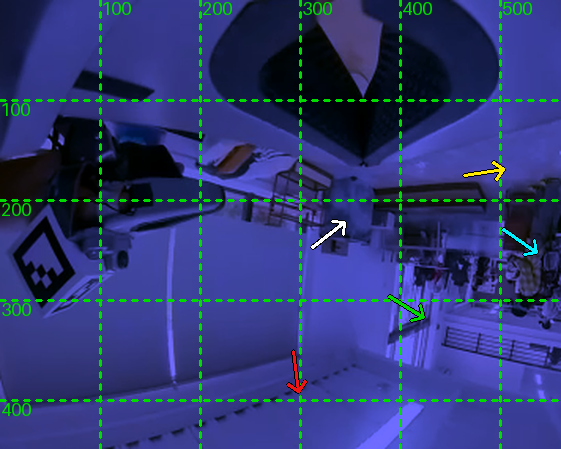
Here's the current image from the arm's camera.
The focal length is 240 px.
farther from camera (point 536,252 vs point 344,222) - point 344,222
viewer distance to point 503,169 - 1.66 m
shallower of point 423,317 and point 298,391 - point 298,391
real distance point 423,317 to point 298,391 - 3.26 m
